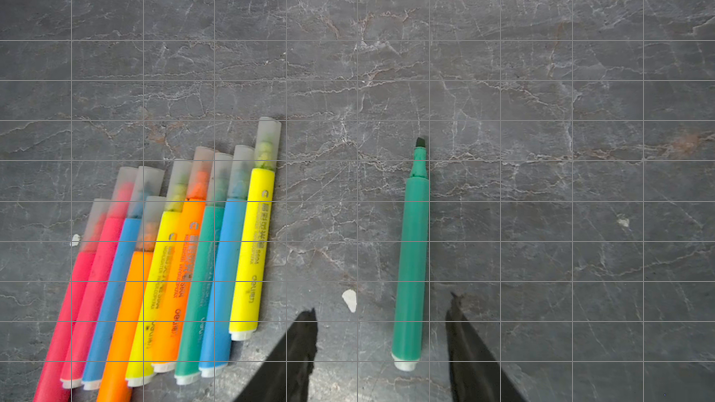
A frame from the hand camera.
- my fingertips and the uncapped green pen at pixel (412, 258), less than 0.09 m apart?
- yes
